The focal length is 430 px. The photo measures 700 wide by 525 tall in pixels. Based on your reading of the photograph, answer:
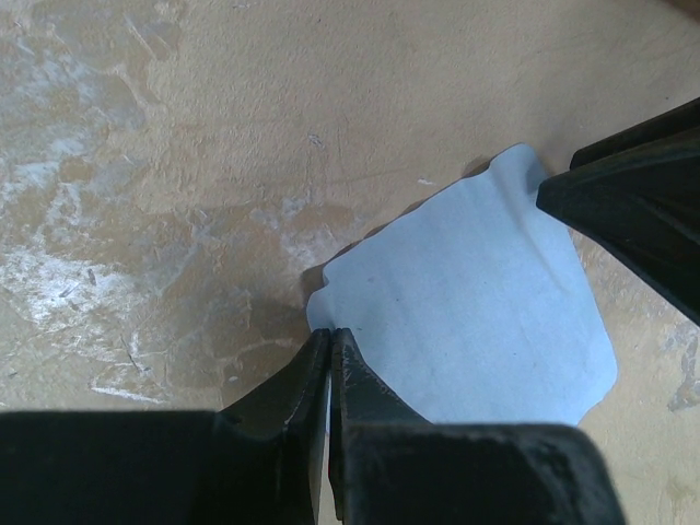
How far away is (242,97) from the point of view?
5.21 inches

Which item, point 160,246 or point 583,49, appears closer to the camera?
point 160,246

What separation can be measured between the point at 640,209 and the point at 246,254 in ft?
0.420

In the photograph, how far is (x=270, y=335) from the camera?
146 millimetres

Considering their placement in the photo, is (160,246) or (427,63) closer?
(160,246)

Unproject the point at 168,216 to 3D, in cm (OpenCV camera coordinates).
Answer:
(-5.7, -1.5, 12.9)

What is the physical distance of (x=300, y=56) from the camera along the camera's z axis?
137 millimetres

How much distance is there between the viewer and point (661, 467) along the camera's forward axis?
0.790ft

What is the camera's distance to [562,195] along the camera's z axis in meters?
0.155

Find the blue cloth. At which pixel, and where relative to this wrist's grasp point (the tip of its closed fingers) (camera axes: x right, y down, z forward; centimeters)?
[470, 317], offset (5.6, -0.4, 2.8)

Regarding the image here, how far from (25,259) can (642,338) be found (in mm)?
265

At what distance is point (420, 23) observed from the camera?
15.1 cm

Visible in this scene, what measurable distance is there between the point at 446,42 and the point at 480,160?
0.045m

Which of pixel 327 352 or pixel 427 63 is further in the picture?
pixel 427 63

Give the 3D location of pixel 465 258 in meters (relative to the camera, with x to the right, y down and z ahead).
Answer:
(0.044, -0.003, 0.171)

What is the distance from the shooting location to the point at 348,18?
0.141m

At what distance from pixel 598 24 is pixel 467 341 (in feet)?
0.483

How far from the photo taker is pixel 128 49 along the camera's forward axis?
0.119 metres
